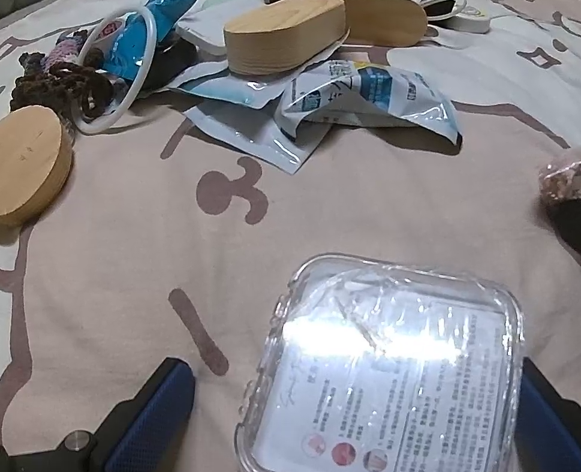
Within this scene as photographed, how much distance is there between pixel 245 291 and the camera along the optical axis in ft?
0.40

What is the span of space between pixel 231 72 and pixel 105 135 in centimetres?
7.9

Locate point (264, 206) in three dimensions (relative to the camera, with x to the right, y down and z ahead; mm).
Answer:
(-10, -11, 143)

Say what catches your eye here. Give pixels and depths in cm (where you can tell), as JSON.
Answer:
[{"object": "pink patterned sheet", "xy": [240, 265], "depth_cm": 12.8}, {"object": "clear square plastic box", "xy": [384, 385]}, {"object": "round wooden lid", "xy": [18, 164]}]

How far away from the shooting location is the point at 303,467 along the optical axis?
0.08 meters

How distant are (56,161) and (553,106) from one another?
0.950ft

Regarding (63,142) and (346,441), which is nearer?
(346,441)

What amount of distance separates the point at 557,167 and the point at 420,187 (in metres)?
0.06

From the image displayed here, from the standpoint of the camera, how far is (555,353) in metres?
0.10

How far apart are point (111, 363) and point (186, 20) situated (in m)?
0.19

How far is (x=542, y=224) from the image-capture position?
12.8 centimetres

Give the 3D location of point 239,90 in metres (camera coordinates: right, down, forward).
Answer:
(-0.027, -0.071, 0.171)

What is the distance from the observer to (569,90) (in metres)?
0.20

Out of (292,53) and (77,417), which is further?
(292,53)

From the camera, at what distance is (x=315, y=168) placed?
0.505 ft

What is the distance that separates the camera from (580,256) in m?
0.12

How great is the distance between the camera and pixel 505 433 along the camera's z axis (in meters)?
0.08

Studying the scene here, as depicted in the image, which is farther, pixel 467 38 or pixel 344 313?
pixel 467 38
